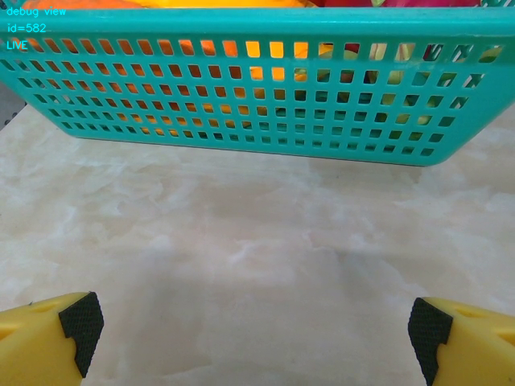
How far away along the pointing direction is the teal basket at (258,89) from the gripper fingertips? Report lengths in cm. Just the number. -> 10.2
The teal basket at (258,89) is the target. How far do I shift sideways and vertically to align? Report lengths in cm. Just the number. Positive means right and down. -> [0.1, -4.9]
